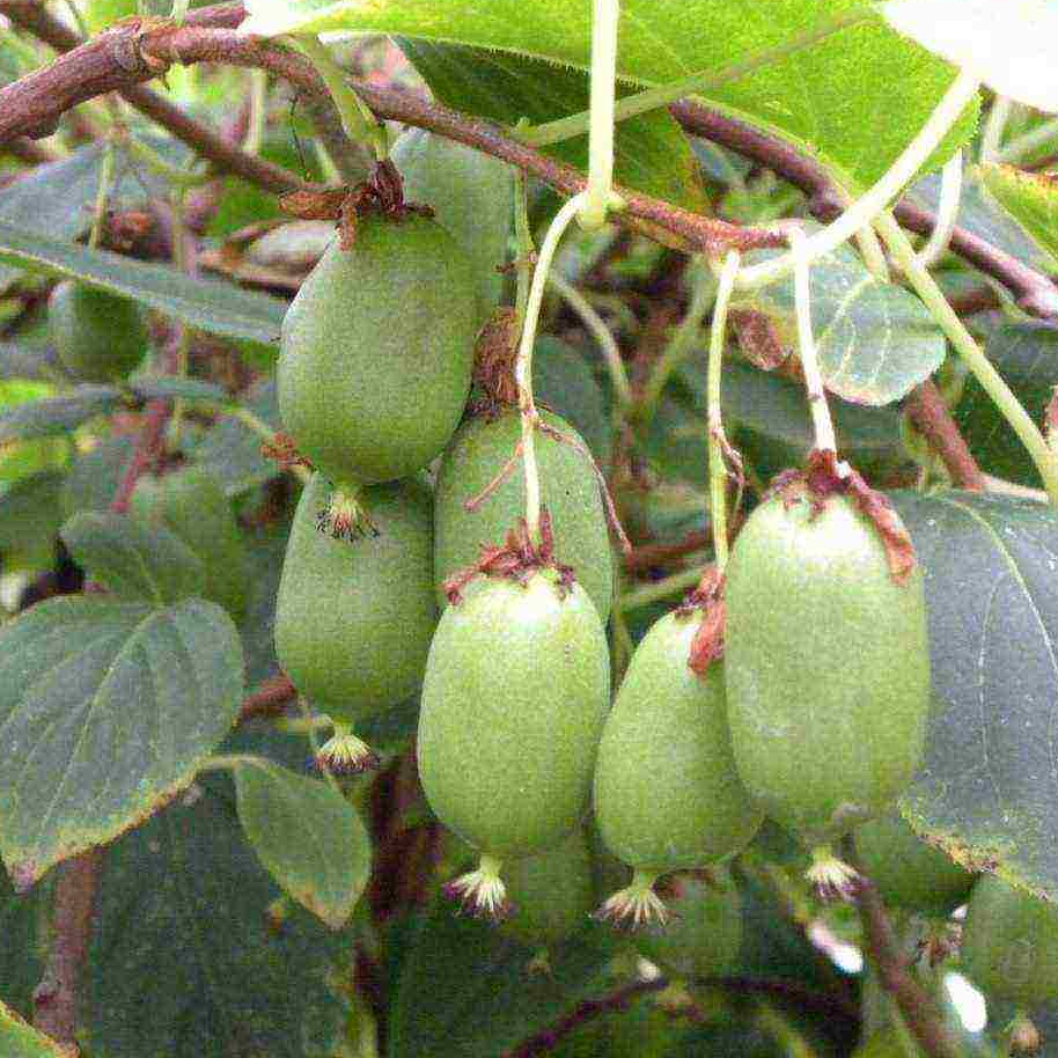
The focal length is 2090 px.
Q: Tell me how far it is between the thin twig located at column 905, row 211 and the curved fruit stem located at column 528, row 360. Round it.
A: 0.08 m
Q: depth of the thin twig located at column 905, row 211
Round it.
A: 0.24 m
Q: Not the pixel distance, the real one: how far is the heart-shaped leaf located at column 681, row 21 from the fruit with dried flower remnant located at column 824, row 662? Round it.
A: 0.06 m
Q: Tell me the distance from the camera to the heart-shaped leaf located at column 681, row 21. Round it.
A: 0.18 m
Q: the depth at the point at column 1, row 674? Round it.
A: 0.22 m
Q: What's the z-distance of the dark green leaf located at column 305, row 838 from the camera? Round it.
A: 0.24 m
